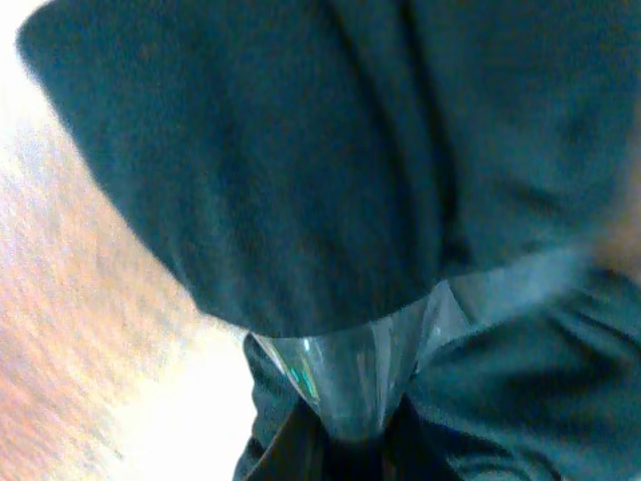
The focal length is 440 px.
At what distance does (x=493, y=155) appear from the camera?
4.48 inches

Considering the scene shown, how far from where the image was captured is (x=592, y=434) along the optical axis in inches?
5.99

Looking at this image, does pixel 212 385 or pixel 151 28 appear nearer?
pixel 151 28

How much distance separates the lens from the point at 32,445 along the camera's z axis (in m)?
0.148

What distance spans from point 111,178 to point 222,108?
35 millimetres

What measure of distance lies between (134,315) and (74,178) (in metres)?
0.042

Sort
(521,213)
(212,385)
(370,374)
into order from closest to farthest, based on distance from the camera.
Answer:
1. (370,374)
2. (521,213)
3. (212,385)

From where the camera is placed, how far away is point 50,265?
4.94 inches

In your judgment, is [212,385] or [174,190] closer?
[174,190]

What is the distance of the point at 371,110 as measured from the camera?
10.6 centimetres

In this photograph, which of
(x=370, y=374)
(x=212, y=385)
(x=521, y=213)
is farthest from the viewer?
(x=212, y=385)

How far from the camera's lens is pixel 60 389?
0.459 feet

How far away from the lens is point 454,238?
0.122m

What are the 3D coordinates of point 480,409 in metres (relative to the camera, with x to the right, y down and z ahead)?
(0.056, 0.060, 0.148)

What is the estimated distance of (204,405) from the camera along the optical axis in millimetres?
143

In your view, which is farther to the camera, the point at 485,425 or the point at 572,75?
the point at 485,425

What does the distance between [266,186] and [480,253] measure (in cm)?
6.5

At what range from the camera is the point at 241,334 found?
0.134 metres

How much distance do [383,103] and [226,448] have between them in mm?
123

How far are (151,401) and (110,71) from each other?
9.8cm

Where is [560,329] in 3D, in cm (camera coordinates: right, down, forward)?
(8.1, 3.0, 13.9)

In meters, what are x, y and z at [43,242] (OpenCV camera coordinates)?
(-0.075, 0.001, 0.123)

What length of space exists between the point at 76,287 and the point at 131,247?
0.068 feet
